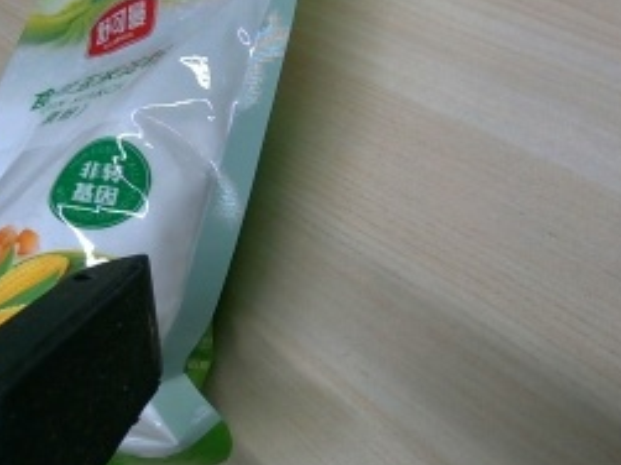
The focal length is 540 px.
Query: Depth estimate for the point at 87,72, please. Give it in cm.
Result: 20.6 cm.
Query: Tell me if the point at 476,115 is nearer to the camera than 30 cm. Reply YES or NO.
Result: YES.
Query: How far from the camera would you say the point at 305,55 is (cm)?
Result: 19.1 cm.
Query: Next, the distance between the point at 332,416 and the point at 87,72. Give it in cm.
Result: 15.1 cm.
Query: distance camera the point at 82,124
Give it in cm.
Result: 17.7 cm.
Query: Does the point at 332,416 fall at a range of less than 30 cm from the camera? Reply YES or NO.
Result: YES.
Query: What's the camera's distance to the point at 520,72 (cm)?
Result: 15.3 cm.
